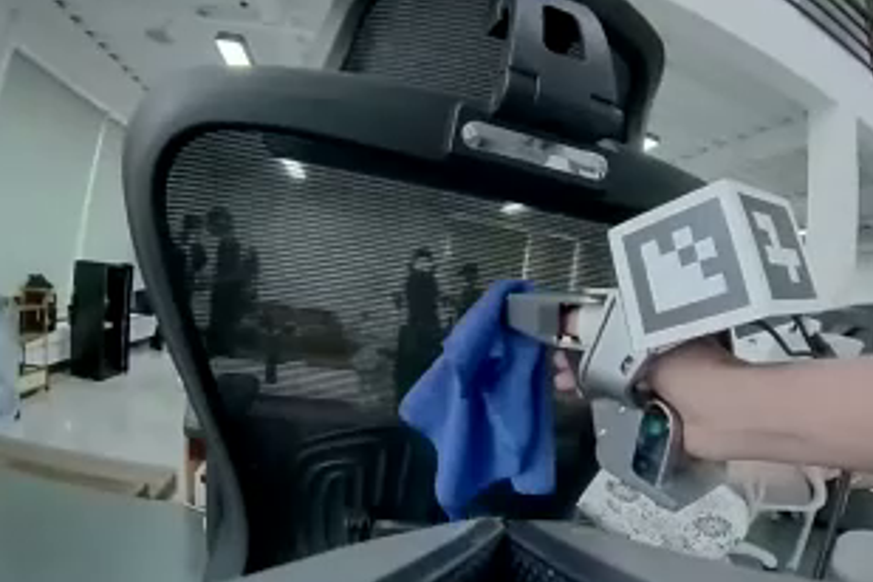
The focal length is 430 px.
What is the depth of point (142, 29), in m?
2.245
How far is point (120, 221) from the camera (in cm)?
319.6
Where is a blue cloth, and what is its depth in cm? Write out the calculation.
Location: (481, 394)
Edge pixels: (399, 413), (550, 387)
Apparent size = √((550 - 399)² + (413 - 387)²) = 153 px
True size ≈ 12.0 cm
Distance from the camera = focal length × true size / apparent size = 430 × 12.0 / 153 = 33.7 cm
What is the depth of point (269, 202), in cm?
26.4
